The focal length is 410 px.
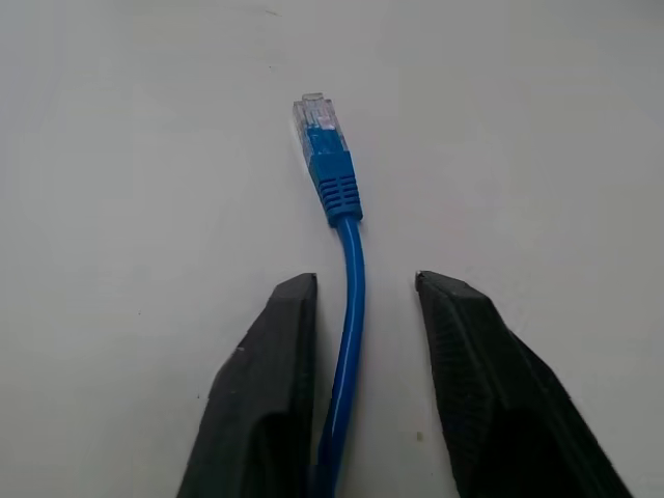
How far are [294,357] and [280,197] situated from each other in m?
0.060

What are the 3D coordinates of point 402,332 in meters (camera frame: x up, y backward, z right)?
(-0.020, -0.099, 0.018)

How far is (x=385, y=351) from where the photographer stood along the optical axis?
9.6 centimetres

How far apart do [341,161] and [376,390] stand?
6.1 cm

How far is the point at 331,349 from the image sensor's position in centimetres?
9.4

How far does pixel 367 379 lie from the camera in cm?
9.2

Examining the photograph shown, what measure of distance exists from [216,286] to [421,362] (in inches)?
2.06

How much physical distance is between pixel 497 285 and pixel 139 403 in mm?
92

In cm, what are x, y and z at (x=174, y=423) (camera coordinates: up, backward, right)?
(-3.7, -8.6, -3.2)

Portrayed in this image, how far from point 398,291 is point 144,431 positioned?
66 mm

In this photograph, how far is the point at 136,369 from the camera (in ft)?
0.296

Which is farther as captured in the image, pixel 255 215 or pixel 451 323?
pixel 255 215

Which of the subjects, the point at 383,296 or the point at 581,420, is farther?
the point at 383,296

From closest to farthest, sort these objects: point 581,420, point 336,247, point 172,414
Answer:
1. point 581,420
2. point 172,414
3. point 336,247

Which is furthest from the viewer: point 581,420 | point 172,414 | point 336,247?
point 336,247

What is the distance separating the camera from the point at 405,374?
0.309ft

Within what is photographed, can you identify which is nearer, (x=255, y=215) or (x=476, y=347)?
(x=476, y=347)

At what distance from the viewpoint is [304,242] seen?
0.110 m

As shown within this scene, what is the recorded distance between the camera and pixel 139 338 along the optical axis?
0.093m

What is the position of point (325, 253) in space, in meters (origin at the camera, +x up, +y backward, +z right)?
(-0.001, -0.109, 0.000)

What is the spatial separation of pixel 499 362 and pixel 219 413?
4.4cm

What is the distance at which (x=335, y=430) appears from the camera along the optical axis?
8.1 cm

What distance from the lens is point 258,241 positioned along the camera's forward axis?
10.8cm
